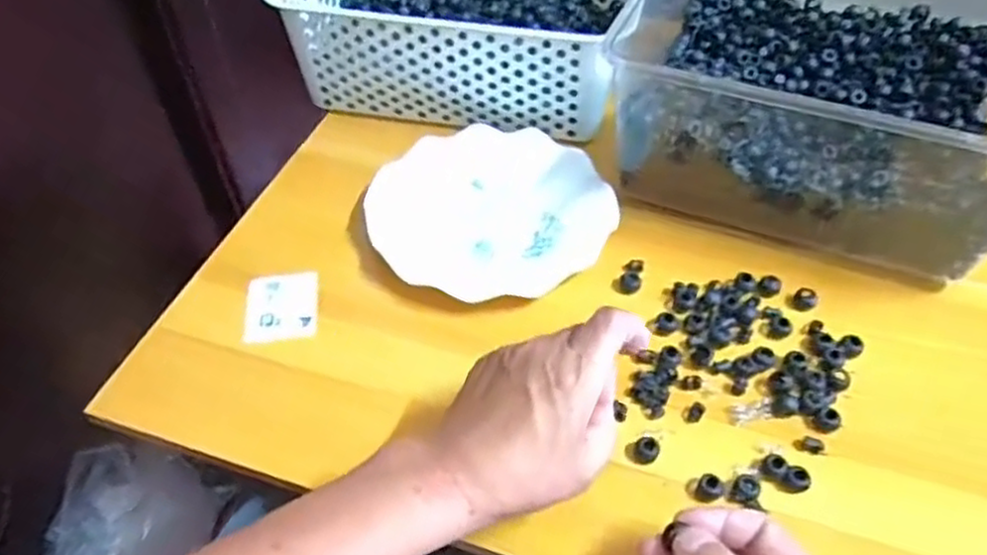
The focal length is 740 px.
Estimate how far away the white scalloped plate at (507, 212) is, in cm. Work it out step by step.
Edges: (362, 212), (620, 212)
True span ≈ 20.4 cm
Span in pixels = 620 − 362 = 258 px
Distance = focal length × true span / span in pixels = 740 × 20.4 / 258 = 58.5 cm
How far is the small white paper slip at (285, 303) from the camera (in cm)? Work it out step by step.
Edges: (244, 308), (318, 308)
True span ≈ 5.3 cm
Span in pixels = 318 − 244 = 74 px
Distance = focal length × true span / span in pixels = 740 × 5.3 / 74 = 53.0 cm
